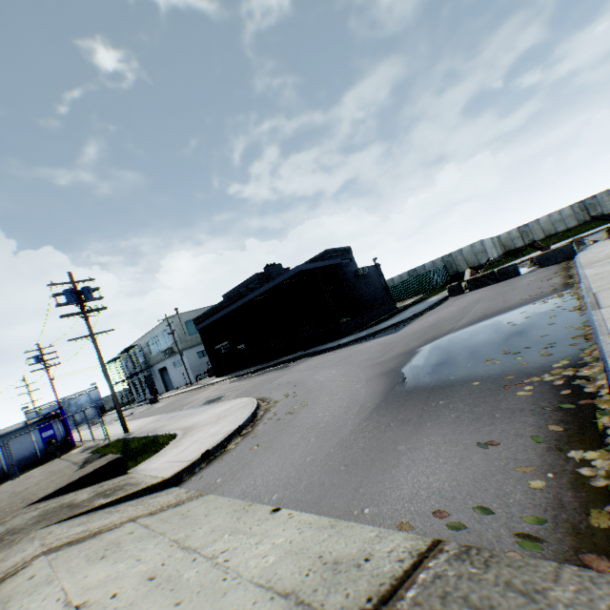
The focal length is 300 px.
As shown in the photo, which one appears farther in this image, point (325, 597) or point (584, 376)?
point (584, 376)

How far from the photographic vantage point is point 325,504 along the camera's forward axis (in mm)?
3896

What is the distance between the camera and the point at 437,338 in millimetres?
10633

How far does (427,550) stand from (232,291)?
33.3m

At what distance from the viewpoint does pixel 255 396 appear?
45.6 feet

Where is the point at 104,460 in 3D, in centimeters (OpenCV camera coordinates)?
(-589, 457, 895)

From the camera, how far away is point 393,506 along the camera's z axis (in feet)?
11.1

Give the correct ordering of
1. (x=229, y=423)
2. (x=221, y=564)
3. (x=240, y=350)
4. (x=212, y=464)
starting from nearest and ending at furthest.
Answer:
(x=221, y=564) → (x=212, y=464) → (x=229, y=423) → (x=240, y=350)

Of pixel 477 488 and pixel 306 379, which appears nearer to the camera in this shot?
pixel 477 488

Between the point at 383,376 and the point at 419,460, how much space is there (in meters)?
4.66

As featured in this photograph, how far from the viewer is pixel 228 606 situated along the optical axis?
2.31m

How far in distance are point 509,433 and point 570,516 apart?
56.8 inches

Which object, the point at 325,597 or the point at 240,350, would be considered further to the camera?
the point at 240,350

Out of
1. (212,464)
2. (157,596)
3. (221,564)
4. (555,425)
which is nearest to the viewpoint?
(157,596)

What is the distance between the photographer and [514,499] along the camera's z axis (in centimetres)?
283

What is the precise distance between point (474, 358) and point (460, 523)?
16.5 feet

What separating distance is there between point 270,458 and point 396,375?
406 centimetres

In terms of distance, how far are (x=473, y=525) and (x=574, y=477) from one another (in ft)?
3.46

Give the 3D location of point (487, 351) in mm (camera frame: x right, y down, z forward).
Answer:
(4341, 1099, 7254)

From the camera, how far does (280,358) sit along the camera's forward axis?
84.6ft

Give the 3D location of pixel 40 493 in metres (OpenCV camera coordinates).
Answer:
(-6.95, 4.95, 8.02)

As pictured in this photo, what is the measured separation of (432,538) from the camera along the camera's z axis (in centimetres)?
276

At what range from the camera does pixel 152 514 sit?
16.3 ft
